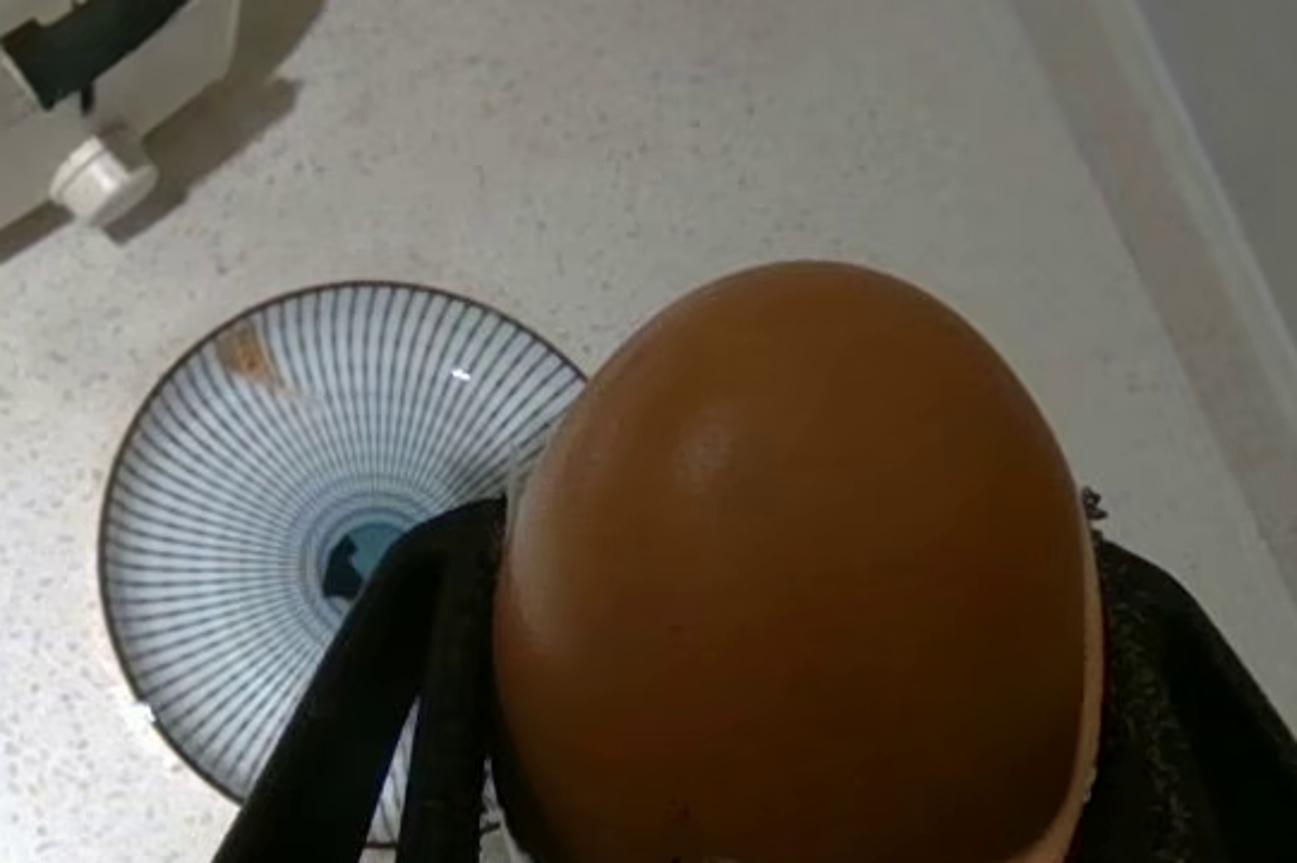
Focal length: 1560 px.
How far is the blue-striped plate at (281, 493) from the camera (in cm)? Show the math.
Physical span: about 15.2 cm
Edge pixels: (125, 675), (452, 296)
Span in the image = sqrt((452 - 125)^2 + (675 - 296)^2) = 501 px
Depth = focal length * physical span / span in the image = 1560 * 15.2 / 501 = 47.3 cm
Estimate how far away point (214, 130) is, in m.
0.487
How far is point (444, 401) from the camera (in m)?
0.490
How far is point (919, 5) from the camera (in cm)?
57.0
